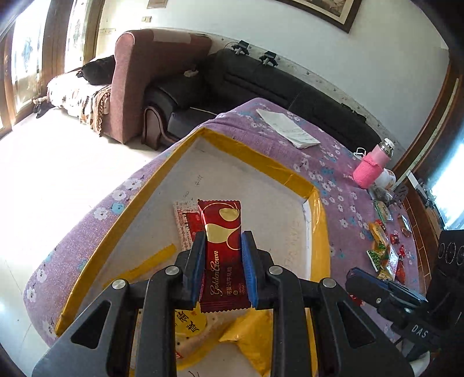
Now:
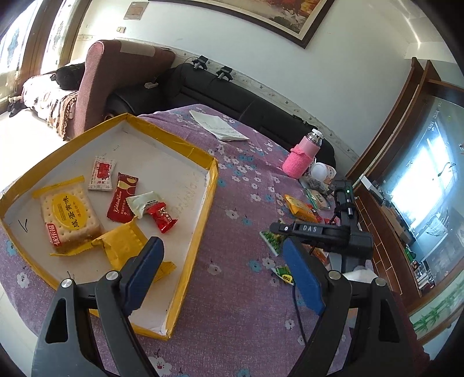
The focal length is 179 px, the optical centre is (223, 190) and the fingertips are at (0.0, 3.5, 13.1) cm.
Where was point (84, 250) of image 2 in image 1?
[209, 350]
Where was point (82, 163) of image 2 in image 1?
[159, 212]
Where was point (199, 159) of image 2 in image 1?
[297, 187]
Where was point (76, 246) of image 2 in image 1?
[197, 350]
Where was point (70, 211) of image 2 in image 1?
[179, 312]
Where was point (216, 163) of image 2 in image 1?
[319, 195]
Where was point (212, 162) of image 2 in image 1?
[312, 191]
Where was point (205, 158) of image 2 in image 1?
[304, 186]
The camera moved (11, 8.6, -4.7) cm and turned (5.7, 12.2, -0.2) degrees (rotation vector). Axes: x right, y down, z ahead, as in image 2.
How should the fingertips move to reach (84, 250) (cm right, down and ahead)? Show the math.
Same point in image 1: (209, 350)
Lens distortion: too large to triangulate
Depth ≈ 13.7 cm
Right of the camera ≈ -14.5 cm
Down from the camera ≈ 6.3 cm
Offset = (right, down, depth) - fingertips = (-14.5, 6.3, 13.7) - (0.0, 3.5, 13.1) = (-14.5, 2.8, 0.6) cm
Would the fingertips close on that exact spot? no
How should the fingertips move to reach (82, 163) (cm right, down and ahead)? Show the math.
Same point in image 1: (159, 212)
Lens distortion: too large to triangulate
Depth ≈ 20.9 cm
Right of the camera ≈ -21.5 cm
Down from the camera ≈ -4.1 cm
Offset = (right, down, depth) - fingertips = (-21.5, -4.1, 20.9) - (0.0, 3.5, 13.1) = (-21.5, -7.6, 7.8) cm
Would the fingertips close on that exact spot? no
